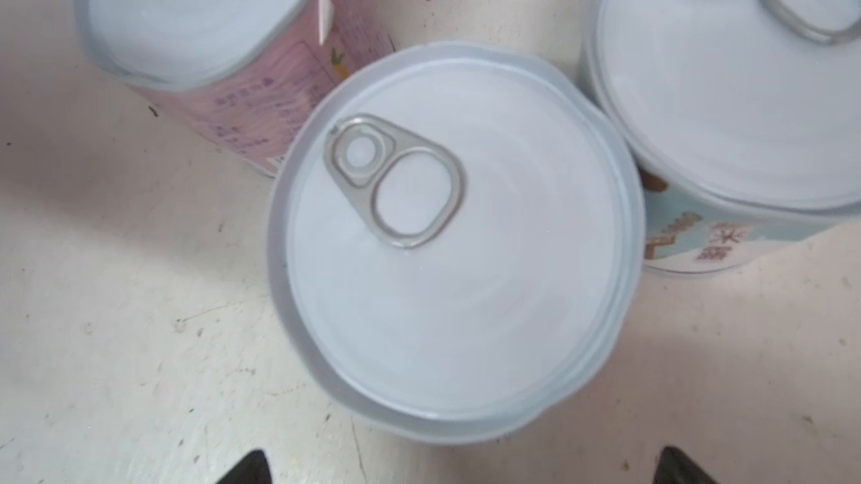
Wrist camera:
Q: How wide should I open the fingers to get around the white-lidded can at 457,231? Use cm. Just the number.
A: 7.4
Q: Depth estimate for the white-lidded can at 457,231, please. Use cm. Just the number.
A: 8.5
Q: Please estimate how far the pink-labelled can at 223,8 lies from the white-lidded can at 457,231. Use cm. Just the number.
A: 8.2
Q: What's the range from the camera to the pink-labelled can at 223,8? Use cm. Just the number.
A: 10.8
